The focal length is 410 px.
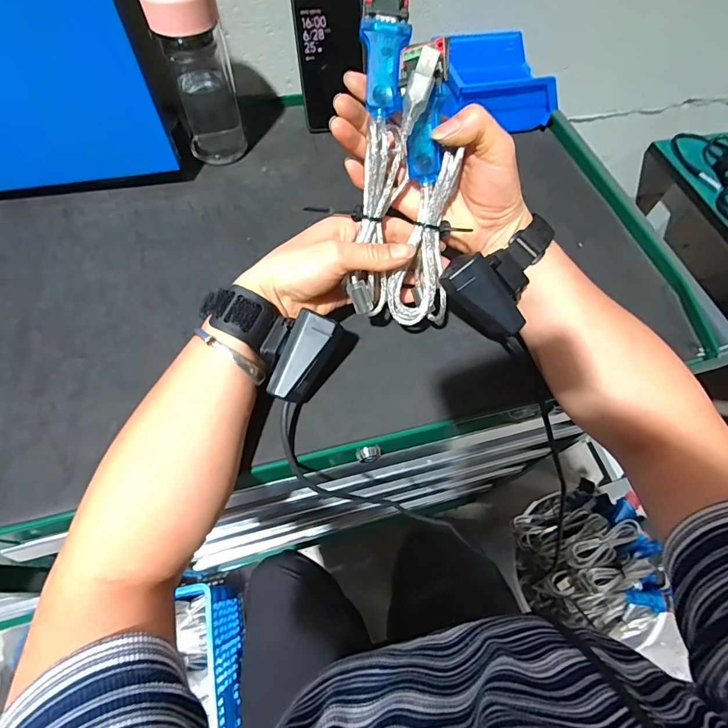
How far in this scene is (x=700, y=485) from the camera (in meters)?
0.28

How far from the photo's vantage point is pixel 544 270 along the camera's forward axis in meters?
0.32

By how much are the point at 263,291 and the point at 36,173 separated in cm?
50.9

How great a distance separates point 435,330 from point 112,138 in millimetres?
578

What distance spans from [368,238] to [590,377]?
19.9 cm

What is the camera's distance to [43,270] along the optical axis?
0.40 m

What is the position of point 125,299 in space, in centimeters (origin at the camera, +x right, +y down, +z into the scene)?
(-22.3, -6.0, 38.4)

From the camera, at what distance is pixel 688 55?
666 mm

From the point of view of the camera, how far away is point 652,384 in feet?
0.98

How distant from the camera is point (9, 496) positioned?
0.29 meters

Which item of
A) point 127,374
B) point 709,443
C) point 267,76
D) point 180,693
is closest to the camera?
point 180,693

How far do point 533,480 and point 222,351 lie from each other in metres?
1.02

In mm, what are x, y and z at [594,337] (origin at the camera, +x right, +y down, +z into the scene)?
(175, -20, 312)

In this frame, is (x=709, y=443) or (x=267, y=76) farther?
(x=267, y=76)

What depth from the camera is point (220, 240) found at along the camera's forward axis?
0.42m

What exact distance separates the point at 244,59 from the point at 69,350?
0.40 metres

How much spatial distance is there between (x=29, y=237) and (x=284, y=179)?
26.8 centimetres

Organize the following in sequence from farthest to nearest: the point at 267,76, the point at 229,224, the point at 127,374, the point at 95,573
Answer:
the point at 267,76 → the point at 229,224 → the point at 127,374 → the point at 95,573

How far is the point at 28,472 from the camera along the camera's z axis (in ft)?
0.98

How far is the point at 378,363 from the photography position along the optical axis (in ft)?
1.19

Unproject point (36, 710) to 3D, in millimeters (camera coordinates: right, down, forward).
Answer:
(-143, 151, 180)

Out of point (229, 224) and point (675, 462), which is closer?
point (675, 462)

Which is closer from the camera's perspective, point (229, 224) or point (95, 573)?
point (95, 573)
